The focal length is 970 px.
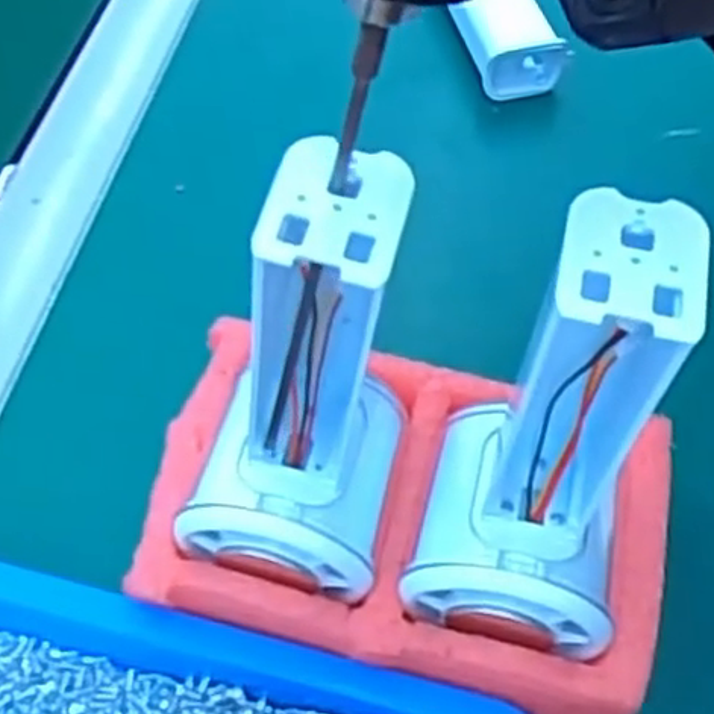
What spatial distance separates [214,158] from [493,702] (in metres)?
0.455

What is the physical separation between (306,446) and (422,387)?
0.186ft

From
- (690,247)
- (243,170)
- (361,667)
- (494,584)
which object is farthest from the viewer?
(243,170)

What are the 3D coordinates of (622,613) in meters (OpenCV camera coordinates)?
(0.072, 0.070, 0.268)

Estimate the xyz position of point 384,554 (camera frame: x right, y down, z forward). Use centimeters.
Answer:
(0.8, 5.5, 27.2)

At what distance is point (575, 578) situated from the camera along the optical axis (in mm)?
247

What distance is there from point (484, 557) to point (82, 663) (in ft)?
0.407

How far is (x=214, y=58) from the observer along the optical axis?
0.582 meters

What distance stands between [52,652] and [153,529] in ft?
0.164

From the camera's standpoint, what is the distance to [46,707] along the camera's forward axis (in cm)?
27.7

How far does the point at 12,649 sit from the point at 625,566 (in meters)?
0.178

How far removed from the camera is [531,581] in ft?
0.801

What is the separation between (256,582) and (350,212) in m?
0.125

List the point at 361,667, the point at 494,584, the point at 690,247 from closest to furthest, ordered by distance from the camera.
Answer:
the point at 690,247
the point at 494,584
the point at 361,667

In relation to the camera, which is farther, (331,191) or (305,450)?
(305,450)

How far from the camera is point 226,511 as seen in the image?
0.252 m

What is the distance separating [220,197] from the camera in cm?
65.9

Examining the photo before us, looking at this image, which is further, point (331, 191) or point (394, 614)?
point (394, 614)

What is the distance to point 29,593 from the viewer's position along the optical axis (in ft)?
0.910

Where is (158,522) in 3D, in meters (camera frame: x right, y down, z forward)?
(-0.057, 0.047, 0.277)

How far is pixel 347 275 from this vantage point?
0.575 feet

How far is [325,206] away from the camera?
18.3 cm
